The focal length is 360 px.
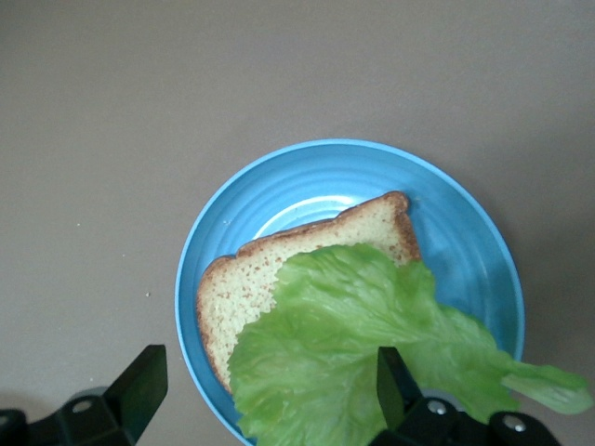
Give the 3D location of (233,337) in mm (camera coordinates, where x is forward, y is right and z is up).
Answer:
(222, -41, -70)

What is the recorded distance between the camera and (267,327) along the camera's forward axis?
0.17 m

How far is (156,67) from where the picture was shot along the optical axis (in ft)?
0.85

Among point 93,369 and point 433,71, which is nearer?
point 433,71

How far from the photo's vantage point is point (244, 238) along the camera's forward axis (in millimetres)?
239

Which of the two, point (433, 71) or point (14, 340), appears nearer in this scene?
point (433, 71)

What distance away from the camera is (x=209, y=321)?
8.85 inches

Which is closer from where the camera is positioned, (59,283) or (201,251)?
(201,251)

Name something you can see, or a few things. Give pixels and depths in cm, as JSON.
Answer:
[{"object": "lettuce leaf", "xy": [372, 353], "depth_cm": 15.8}]

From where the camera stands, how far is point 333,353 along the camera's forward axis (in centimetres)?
16.0

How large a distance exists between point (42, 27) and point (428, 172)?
0.32 m

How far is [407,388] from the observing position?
11.6cm

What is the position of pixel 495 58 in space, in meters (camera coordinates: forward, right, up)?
(0.204, 0.112, 0.095)

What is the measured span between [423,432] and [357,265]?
83mm

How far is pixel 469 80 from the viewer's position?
208 mm

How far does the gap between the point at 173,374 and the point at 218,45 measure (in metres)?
0.24

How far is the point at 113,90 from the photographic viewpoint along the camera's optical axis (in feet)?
0.89

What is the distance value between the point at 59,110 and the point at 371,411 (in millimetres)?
310
